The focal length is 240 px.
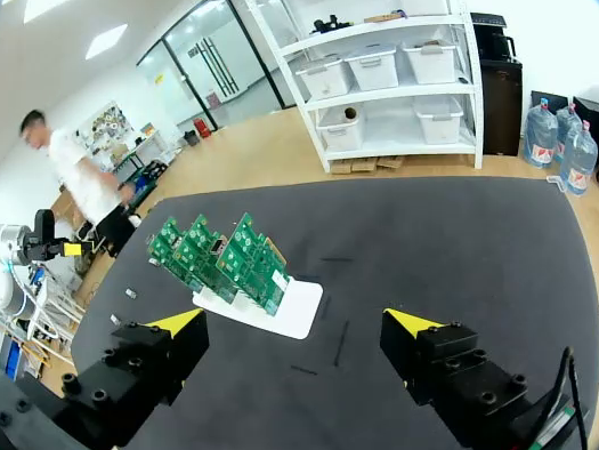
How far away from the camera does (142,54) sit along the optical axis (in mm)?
3034

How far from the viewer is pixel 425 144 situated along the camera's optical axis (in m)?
1.354

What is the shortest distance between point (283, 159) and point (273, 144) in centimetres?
46.1

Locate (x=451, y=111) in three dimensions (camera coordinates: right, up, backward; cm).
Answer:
(92.1, 69.8, -113.7)

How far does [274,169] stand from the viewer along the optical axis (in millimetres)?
2180

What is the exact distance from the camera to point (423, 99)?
1345 millimetres

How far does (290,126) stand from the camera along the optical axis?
2813mm

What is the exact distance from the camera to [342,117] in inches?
57.23

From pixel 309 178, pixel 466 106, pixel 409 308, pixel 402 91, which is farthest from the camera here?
pixel 309 178

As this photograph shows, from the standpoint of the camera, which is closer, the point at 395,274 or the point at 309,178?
the point at 395,274

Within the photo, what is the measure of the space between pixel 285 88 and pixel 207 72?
1.447 meters

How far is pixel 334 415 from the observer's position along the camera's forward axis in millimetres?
194

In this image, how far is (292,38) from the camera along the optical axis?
1.598 metres

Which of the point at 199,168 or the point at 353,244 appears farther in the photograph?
the point at 199,168

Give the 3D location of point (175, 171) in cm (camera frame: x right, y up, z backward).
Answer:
(-202.7, 87.0, -350.0)

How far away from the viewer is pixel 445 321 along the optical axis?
21.9cm

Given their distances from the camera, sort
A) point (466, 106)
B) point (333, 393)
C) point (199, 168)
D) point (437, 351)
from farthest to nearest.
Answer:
1. point (199, 168)
2. point (466, 106)
3. point (333, 393)
4. point (437, 351)

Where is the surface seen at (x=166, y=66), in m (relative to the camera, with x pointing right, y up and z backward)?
(-2.510, 2.974, -3.283)

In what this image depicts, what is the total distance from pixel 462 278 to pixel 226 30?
393.7cm

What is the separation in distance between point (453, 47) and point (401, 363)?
1.431 metres

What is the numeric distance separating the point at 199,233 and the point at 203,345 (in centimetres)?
18.9

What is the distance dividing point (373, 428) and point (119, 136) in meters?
4.920

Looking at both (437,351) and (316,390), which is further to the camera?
(316,390)
